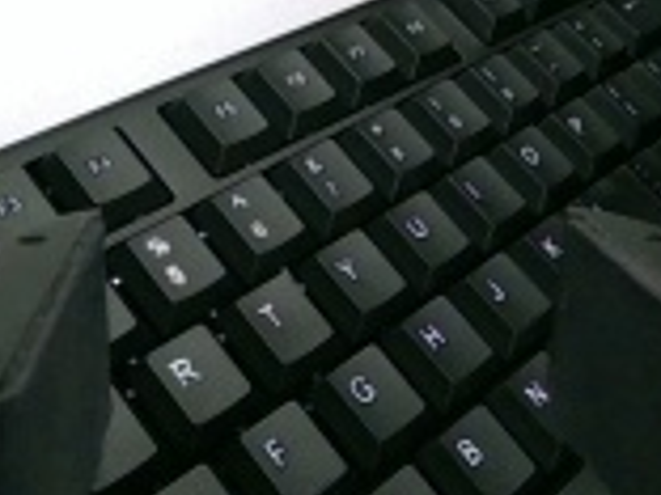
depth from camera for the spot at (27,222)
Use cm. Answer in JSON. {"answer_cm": 14.9}
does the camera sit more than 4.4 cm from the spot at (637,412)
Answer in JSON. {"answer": true}
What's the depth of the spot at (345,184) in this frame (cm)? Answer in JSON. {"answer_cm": 17.8}
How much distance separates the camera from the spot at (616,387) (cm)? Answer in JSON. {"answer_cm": 9.3}
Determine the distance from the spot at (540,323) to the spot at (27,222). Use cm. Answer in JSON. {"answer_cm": 9.7}
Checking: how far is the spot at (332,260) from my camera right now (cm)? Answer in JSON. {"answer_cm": 16.7}
